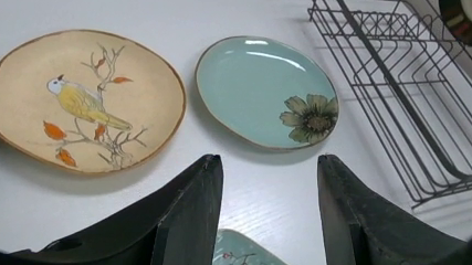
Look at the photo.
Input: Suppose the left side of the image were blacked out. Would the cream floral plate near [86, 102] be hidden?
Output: Yes
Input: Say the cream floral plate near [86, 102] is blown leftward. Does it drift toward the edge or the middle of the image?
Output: The edge
